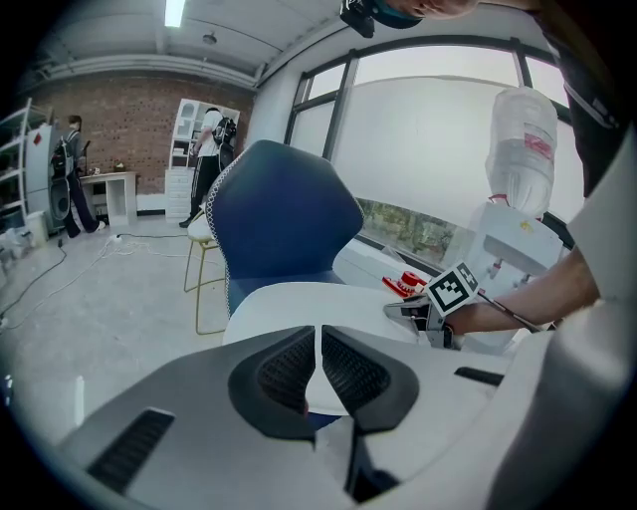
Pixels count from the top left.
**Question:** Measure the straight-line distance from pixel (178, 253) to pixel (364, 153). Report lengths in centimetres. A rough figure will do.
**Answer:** 207 centimetres

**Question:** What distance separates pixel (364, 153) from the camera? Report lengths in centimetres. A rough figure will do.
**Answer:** 132 centimetres

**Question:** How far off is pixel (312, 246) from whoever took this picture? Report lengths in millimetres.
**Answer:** 472 millimetres

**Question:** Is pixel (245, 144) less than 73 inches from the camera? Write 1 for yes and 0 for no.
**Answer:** 0

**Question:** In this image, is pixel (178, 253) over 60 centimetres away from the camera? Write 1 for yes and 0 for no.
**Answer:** 1

